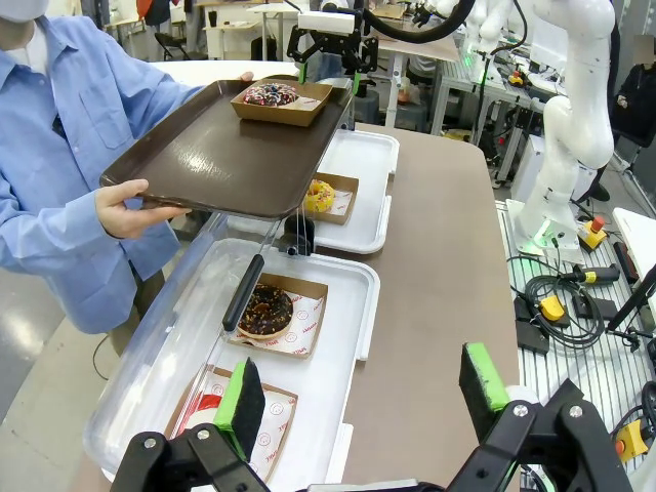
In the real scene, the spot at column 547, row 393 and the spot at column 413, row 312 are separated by 16.6 inches, point to point.
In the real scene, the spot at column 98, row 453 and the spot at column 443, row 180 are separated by 40.3 inches, point to point.
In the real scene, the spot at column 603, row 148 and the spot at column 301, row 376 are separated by 38.6 inches, point to point.
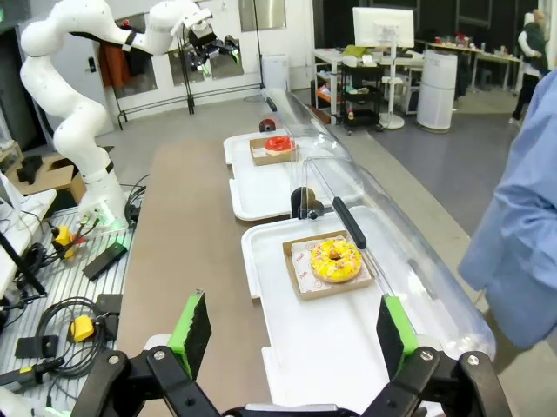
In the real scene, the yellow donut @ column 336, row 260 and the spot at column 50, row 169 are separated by 117.7 inches, point to point.
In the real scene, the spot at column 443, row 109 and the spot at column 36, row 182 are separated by 162.6 inches, point to point.
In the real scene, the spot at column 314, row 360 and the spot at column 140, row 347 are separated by 11.4 inches, point to point.
